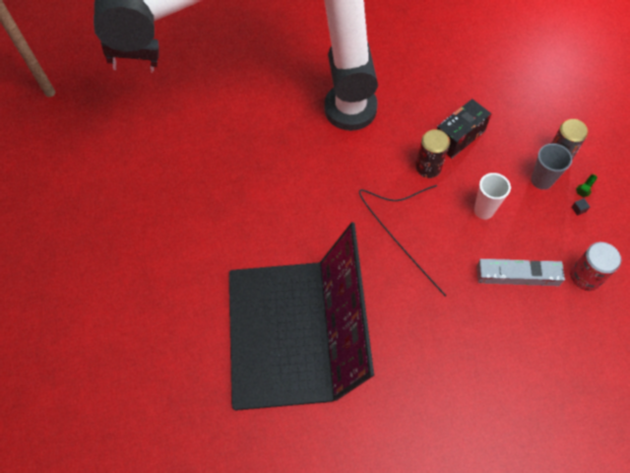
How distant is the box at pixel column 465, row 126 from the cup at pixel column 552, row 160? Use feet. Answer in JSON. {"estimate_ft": 0.7}
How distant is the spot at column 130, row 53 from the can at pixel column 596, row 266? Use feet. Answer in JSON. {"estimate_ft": 3.6}
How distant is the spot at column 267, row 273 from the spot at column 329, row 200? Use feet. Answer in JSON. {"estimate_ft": 0.8}
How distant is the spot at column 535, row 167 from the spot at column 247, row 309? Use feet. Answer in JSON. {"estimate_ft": 2.5}
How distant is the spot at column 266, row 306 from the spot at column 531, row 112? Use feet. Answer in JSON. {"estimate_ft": 2.9}
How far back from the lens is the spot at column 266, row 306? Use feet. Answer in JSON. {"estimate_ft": 4.6}
